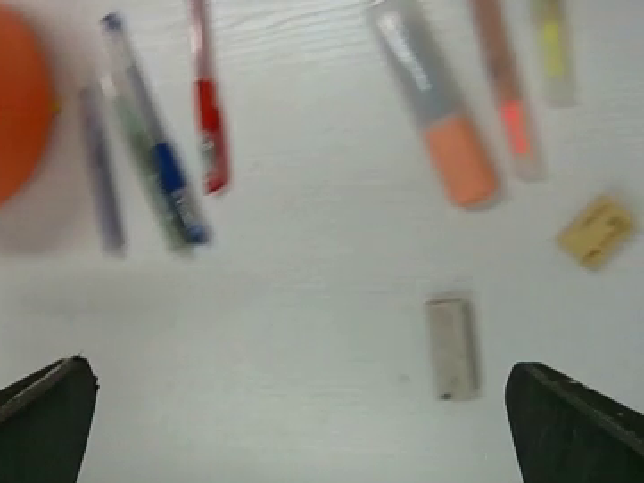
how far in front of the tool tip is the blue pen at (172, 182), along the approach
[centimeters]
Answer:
23.7 cm.
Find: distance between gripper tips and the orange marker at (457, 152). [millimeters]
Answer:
240 mm.
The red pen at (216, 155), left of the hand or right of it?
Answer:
Left.
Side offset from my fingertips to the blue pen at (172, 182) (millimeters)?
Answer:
Left 75 mm.
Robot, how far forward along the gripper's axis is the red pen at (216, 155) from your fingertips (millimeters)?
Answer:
242 mm.
